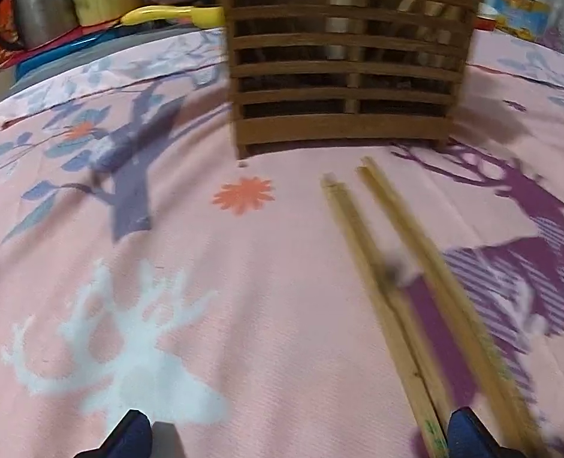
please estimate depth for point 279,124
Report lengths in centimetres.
Approximately 21 centimetres.
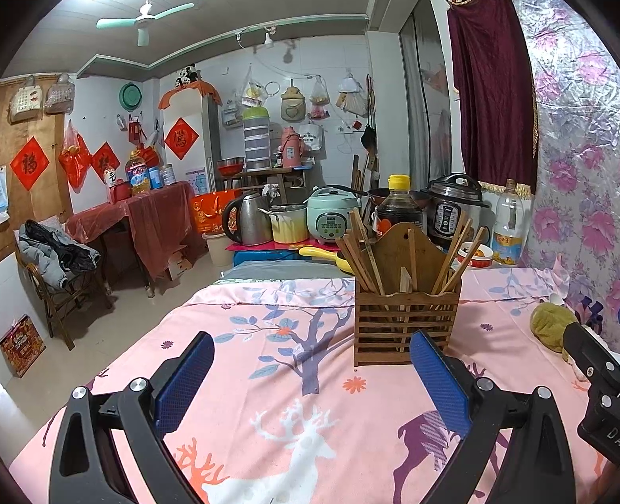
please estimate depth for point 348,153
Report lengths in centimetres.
Approximately 226 centimetres.
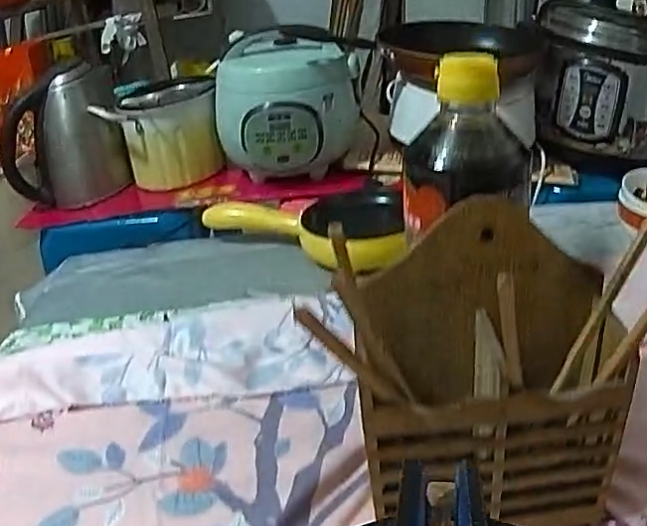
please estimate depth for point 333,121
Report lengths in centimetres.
Approximately 87 centimetres.
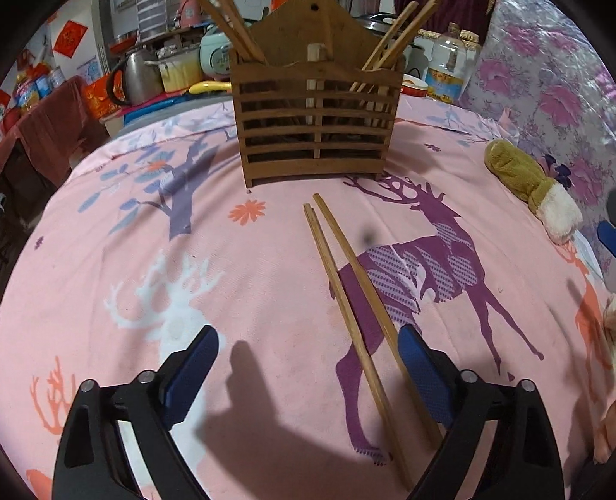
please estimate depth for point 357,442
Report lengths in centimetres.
Approximately 9 centimetres.
